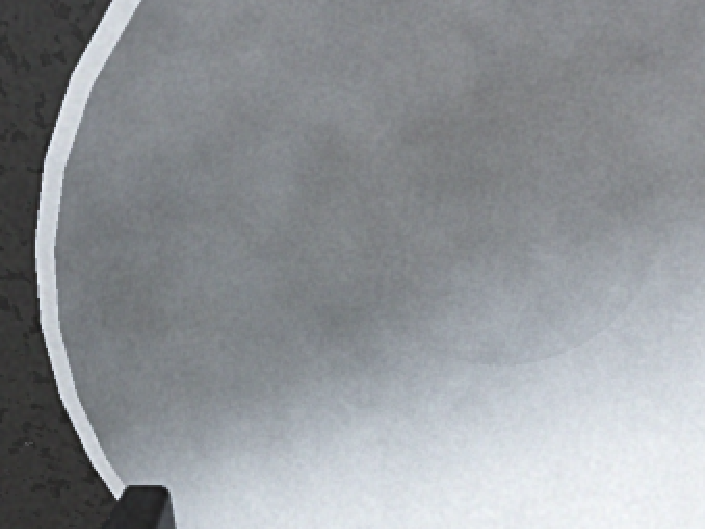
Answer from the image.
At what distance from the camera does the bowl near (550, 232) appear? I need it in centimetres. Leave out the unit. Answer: 17.4
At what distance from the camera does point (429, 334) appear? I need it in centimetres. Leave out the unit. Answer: 18.6
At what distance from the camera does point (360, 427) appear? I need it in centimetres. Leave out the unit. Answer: 18.5
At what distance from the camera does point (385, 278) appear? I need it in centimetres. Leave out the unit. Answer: 18.1
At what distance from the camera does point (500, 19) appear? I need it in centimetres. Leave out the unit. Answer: 15.5
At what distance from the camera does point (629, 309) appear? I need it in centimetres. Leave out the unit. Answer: 17.9
